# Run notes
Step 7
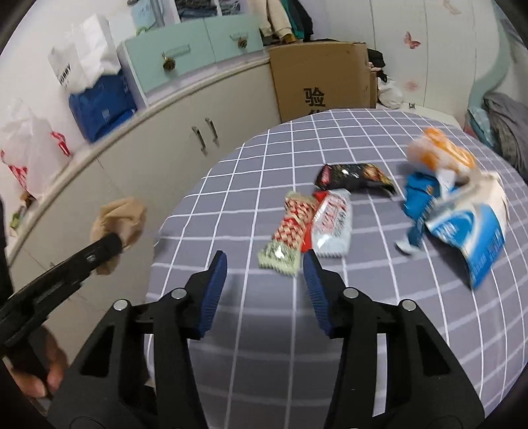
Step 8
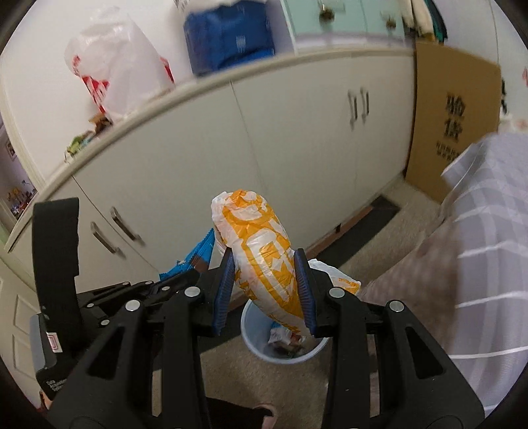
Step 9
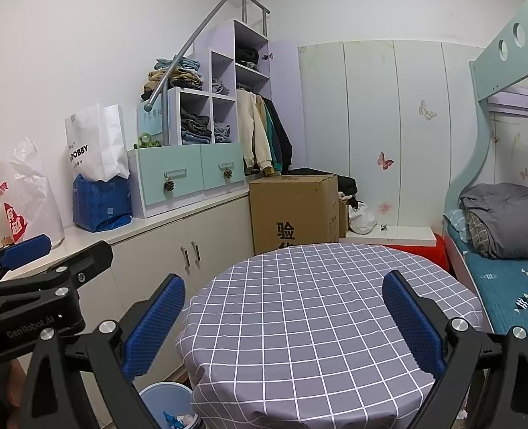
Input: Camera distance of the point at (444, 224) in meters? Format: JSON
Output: {"estimate_m": 1.487}
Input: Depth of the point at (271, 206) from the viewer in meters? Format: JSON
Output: {"estimate_m": 1.374}
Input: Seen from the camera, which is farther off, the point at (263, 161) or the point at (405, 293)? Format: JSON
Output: {"estimate": "point at (263, 161)"}
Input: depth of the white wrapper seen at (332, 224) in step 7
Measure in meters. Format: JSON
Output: {"estimate_m": 0.163}
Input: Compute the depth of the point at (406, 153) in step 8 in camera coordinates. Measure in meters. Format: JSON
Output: {"estimate_m": 0.928}
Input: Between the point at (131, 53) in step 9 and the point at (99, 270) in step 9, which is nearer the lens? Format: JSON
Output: {"estimate": "point at (99, 270) in step 9"}
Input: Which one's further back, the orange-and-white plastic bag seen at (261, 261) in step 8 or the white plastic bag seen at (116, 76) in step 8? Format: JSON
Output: {"estimate": "white plastic bag"}
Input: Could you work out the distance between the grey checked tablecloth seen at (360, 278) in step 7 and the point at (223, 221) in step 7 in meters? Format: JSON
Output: {"estimate_m": 0.138}
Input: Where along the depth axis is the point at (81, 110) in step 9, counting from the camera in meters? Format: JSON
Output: {"estimate_m": 0.751}
